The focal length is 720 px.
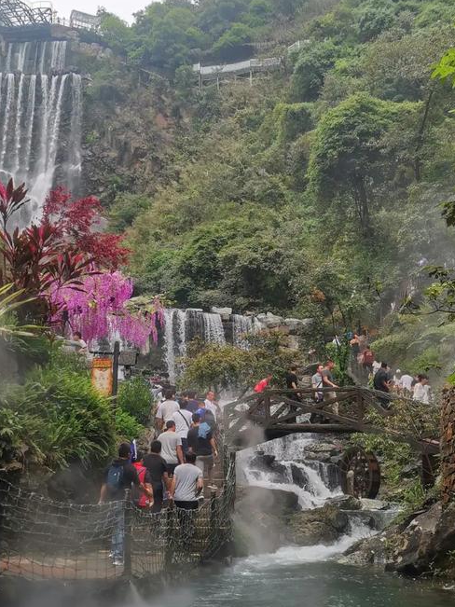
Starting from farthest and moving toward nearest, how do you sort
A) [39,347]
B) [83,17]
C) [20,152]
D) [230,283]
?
1. [83,17]
2. [20,152]
3. [230,283]
4. [39,347]

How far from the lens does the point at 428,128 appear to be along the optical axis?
3390 cm

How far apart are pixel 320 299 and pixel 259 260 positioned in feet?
12.2

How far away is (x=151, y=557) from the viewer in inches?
363

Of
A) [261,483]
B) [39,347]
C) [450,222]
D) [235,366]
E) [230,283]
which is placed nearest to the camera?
[450,222]

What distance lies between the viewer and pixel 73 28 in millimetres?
61556

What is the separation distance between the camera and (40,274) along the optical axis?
1262cm

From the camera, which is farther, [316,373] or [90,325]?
[316,373]

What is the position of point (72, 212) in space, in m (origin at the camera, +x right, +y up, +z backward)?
(-2.91, 1.70, -13.48)

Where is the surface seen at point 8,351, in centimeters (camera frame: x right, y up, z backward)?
(-351, -78, -1142)

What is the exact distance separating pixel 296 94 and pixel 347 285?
2335 cm

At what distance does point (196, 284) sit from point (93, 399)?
2368cm

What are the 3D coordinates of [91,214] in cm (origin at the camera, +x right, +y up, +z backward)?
(-264, 171, -1399)

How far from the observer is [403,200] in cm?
3485

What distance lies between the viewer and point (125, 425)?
16807 millimetres

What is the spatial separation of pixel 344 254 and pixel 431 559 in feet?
85.0

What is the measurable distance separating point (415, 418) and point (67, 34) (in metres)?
53.3

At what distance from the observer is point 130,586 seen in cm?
808

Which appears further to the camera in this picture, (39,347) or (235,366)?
(235,366)

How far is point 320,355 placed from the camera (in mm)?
29573

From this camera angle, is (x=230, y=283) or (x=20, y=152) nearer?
(x=230, y=283)

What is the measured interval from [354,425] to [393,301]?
1499 cm

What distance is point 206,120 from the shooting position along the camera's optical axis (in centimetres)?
5640
